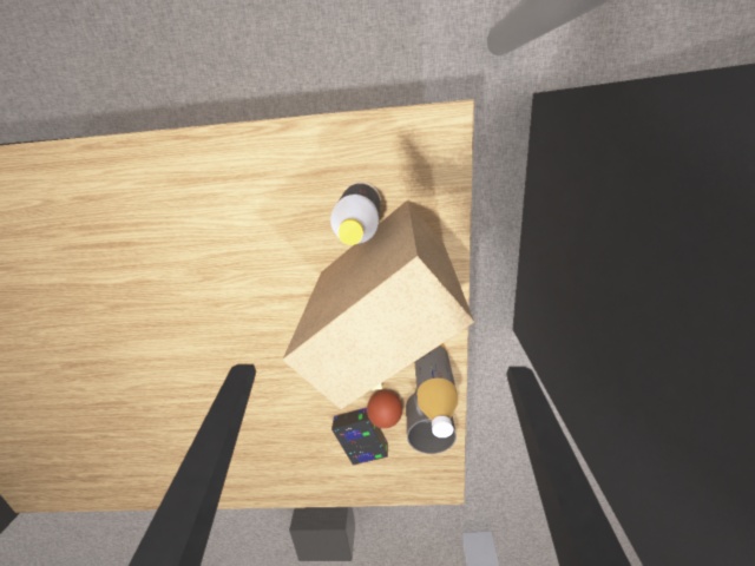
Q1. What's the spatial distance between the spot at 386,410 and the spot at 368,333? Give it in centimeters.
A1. 35.9 cm

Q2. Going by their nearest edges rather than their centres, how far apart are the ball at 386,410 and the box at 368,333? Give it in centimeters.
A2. 18.3 cm

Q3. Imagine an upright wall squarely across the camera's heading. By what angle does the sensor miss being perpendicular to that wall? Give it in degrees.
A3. 26°

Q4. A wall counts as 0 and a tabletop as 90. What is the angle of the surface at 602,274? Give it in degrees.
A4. 0°

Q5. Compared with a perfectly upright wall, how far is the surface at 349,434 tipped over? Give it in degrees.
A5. 90°

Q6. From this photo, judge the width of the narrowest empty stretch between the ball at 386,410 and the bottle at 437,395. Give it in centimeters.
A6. 7.6 cm

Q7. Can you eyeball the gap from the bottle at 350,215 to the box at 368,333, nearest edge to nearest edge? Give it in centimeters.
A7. 1.5 cm

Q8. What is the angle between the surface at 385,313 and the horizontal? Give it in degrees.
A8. 0°

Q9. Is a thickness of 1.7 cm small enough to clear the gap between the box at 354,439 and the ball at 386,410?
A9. no

